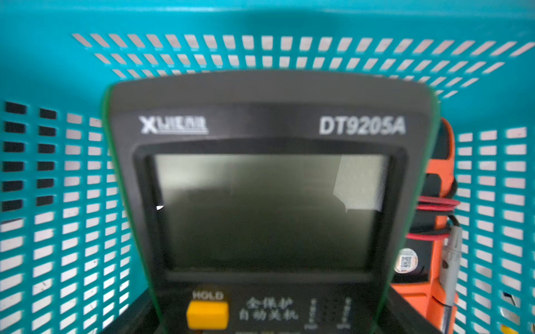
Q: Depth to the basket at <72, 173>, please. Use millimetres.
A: 138 millimetres
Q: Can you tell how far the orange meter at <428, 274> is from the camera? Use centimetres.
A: 14.6 centimetres
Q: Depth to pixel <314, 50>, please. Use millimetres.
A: 108 millimetres
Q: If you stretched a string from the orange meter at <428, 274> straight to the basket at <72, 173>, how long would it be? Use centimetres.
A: 28.0 centimetres
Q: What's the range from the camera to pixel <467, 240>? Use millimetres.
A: 148 millimetres
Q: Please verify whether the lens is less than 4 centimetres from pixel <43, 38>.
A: No
